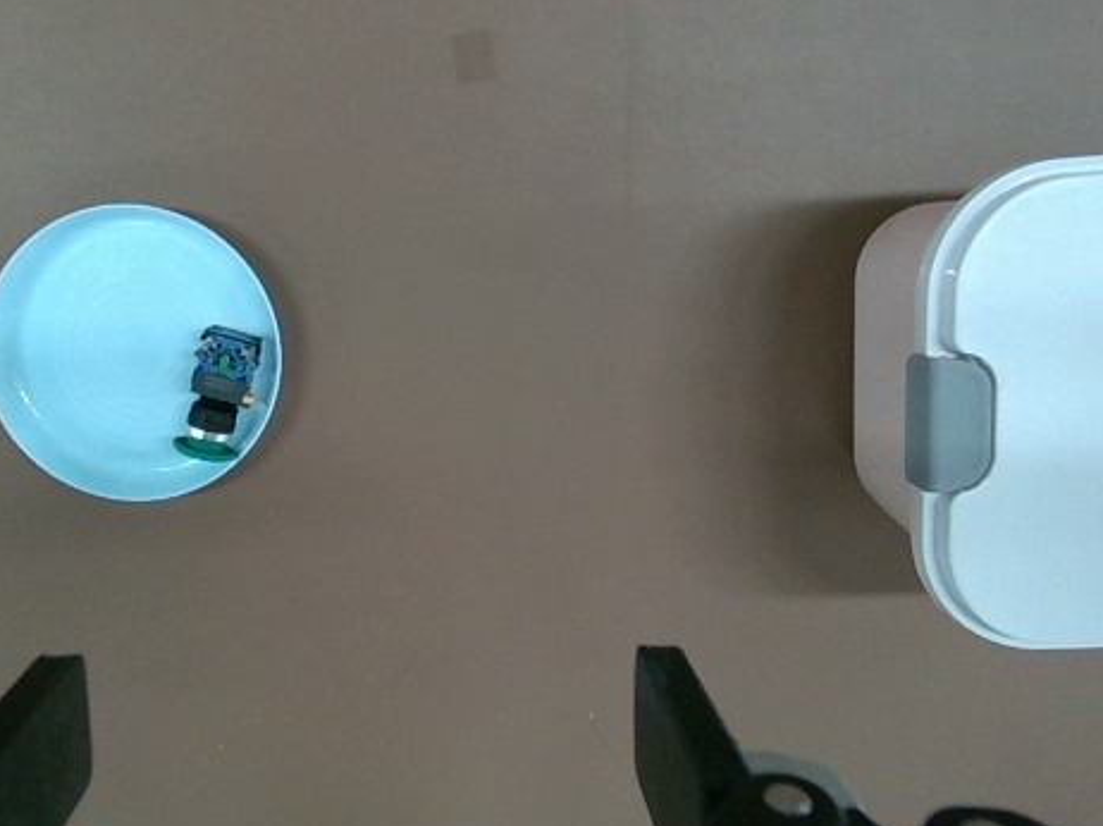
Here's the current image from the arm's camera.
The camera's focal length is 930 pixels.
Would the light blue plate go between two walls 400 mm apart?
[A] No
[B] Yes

B

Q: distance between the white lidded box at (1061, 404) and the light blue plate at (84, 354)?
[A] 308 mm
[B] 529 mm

B

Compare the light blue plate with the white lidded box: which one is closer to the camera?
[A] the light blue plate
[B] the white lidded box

B

